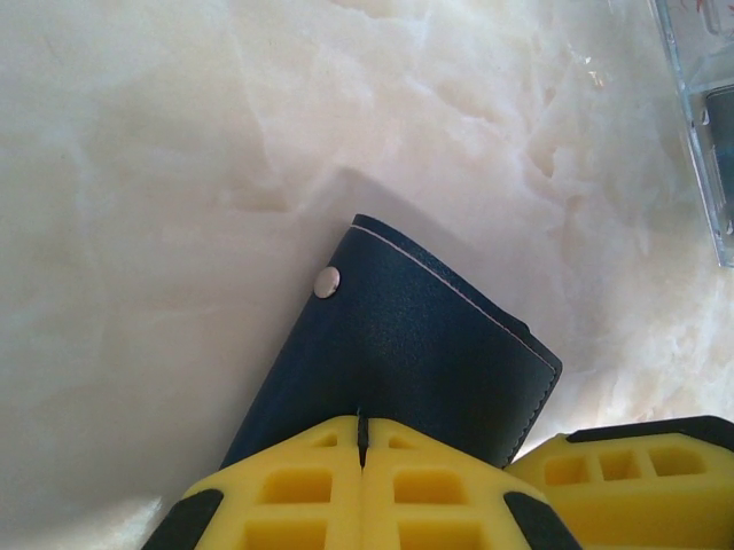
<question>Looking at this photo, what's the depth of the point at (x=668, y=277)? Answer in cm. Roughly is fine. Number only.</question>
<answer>19</answer>
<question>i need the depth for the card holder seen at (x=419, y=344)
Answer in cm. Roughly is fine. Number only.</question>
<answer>10</answer>
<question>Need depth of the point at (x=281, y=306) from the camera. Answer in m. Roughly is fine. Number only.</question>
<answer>0.10</answer>
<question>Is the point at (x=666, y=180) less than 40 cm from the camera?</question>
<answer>yes</answer>
